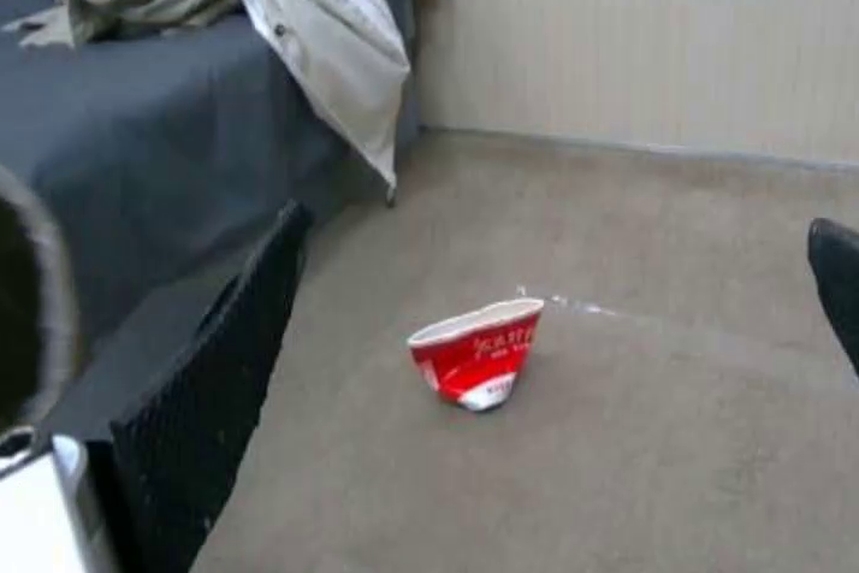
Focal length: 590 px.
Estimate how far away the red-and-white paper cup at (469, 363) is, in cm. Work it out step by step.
True size ≈ 13.2 cm
Edge pixels: (424, 379), (532, 342)
Apparent size = √((532 - 424)² + (379 - 342)²) = 114 px
Distance = focal length · true size / apparent size = 590 · 13.2 / 114 = 68.3 cm
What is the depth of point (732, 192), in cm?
100.2
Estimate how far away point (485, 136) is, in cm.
125.4
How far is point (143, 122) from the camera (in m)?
0.69
